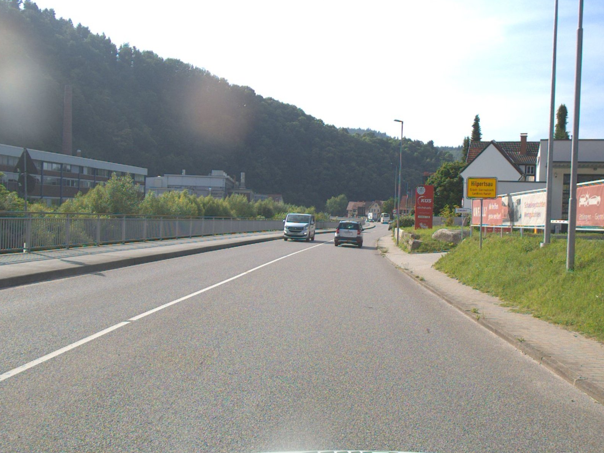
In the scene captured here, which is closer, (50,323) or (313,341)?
(313,341)

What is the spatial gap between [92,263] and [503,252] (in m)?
10.8

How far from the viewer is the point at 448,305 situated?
11308mm

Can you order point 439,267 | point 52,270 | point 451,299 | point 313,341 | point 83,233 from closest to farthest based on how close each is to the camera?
point 313,341 → point 451,299 → point 52,270 → point 439,267 → point 83,233

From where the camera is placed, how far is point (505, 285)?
13073mm

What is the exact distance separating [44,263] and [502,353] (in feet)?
38.2

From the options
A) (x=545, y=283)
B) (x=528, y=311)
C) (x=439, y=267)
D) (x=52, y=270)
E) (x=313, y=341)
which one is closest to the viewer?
(x=313, y=341)

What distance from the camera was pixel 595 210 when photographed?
42.2ft

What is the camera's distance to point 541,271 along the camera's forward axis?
12242mm

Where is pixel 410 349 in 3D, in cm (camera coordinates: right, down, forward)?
(130, 140, 733)

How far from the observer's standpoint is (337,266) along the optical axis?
2045 centimetres

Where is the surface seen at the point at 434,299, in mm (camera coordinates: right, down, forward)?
(2698, 1408, 12473)

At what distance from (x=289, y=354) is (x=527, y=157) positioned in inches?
2681

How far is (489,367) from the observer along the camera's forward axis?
6459 millimetres

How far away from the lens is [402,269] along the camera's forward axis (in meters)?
20.3

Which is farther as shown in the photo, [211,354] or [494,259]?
[494,259]

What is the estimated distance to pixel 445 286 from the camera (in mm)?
14371

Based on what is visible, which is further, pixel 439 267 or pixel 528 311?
pixel 439 267

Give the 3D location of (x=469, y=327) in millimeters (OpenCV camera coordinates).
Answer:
(2467, 1418, 9018)

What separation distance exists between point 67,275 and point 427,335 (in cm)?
940

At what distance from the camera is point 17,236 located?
60.8 feet

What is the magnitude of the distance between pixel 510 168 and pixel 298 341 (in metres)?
64.7

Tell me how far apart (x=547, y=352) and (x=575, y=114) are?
5.82 metres
